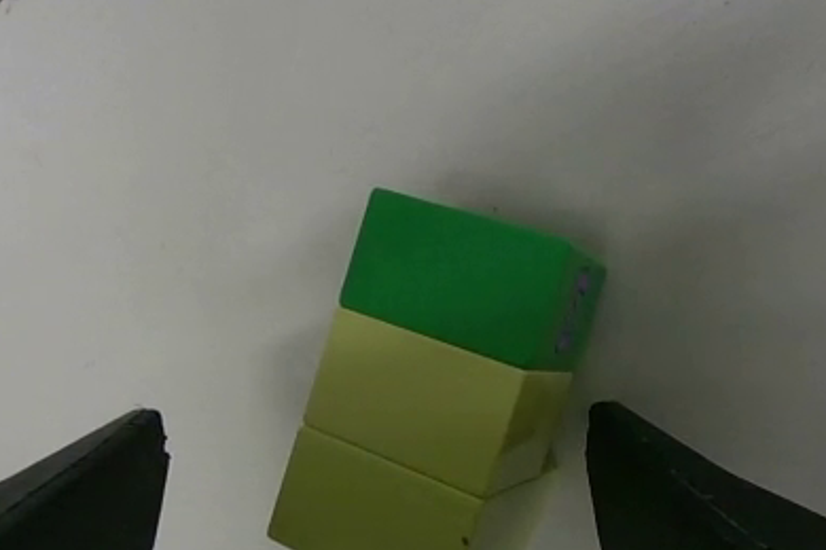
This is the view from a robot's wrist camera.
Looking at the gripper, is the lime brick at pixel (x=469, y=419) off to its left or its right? right
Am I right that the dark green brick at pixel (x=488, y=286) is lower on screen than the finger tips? No
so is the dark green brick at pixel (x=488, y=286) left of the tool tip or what No
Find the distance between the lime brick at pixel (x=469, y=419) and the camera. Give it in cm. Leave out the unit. 12.0
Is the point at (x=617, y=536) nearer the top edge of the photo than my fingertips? No
